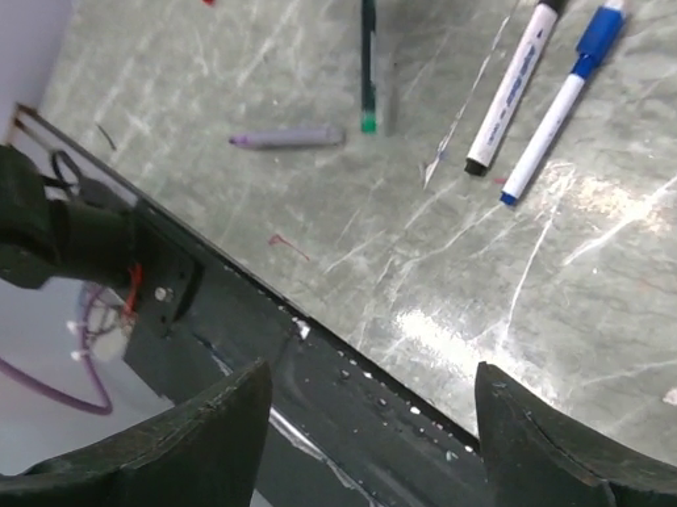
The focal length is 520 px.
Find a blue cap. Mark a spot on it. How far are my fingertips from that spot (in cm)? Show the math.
Where the fingertips would meet: at (369, 377), depth ≈ 14.9 cm
Blue cap: at (605, 26), depth ≈ 24.9 cm
Forward = object depth - fingertip depth = 24.9 - 14.9 = 10.0 cm
Right of the fingertips ≈ 11.1 cm
Down from the fingertips ≈ -15.8 cm
Total distance = sqrt(forward^2 + right^2 + down^2) = sqrt(10.0^2 + 11.1^2 + (-15.8)^2) = 21.7 cm
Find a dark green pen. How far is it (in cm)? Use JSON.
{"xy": [371, 25], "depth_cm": 32.6}
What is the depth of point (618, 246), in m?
0.25
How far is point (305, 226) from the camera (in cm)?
35.6
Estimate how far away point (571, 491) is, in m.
0.07
